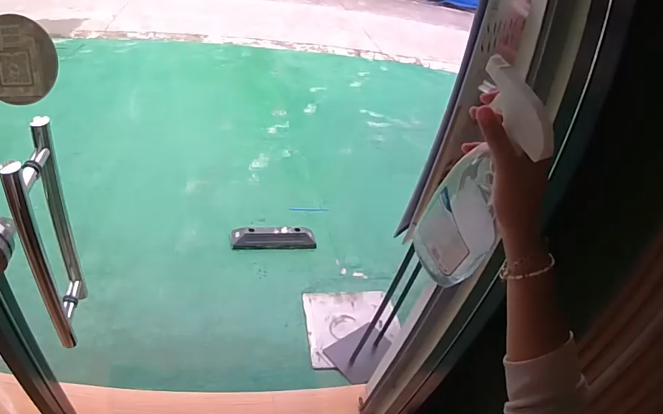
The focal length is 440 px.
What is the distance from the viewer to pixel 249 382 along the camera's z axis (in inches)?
66.97

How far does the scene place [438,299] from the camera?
1206 millimetres

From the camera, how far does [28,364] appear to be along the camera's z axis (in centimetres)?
78.8

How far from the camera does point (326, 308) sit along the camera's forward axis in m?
2.162

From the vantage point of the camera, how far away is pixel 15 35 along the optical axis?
0.388 meters

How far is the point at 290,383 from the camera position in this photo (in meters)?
1.750

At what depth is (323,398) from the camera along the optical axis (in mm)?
1614

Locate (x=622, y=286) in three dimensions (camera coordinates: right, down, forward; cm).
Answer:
(58.0, 17.1, 71.9)

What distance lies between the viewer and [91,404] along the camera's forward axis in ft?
4.258

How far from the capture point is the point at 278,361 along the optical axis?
184.5 centimetres
